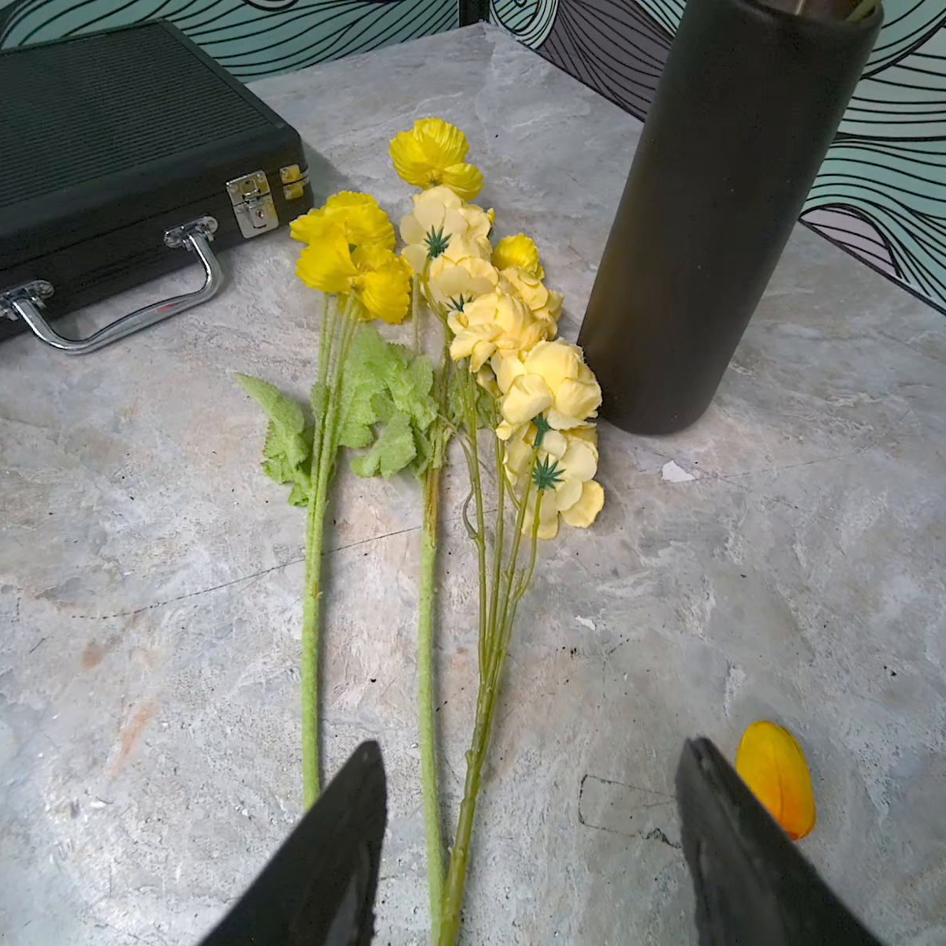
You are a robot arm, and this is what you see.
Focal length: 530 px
If a photographer sorted just the black vase at 763,70 and the shiny metal handle at 16,303 into near and far layers, would the shiny metal handle at 16,303 go in the foreground or the background?
the background
If the arms must not cross, with one working from the image's left and the other from its right, which object goes to the right arm, the shiny metal handle at 16,303 or the black vase at 763,70?
the black vase
From the camera's view, which way should the shiny metal handle at 16,303 be slid if it is meant to get closer to the black vase at 763,70 sideways: right or left?
right
Subtracting the camera distance of the black vase at 763,70 from that of the shiny metal handle at 16,303, is the result positive or negative?
positive
